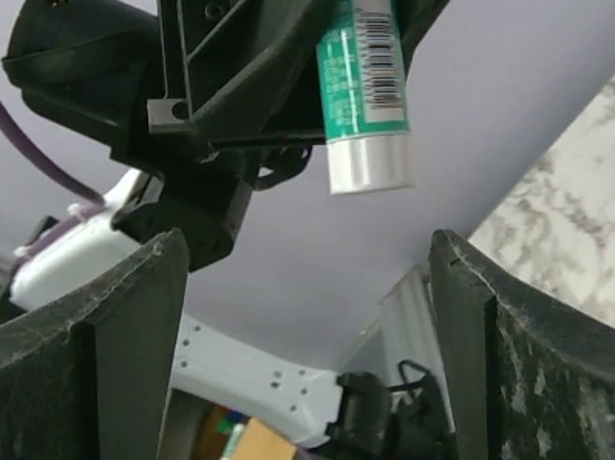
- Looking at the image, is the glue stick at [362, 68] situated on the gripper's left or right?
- right
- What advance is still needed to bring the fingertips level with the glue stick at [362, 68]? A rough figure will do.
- 2 cm
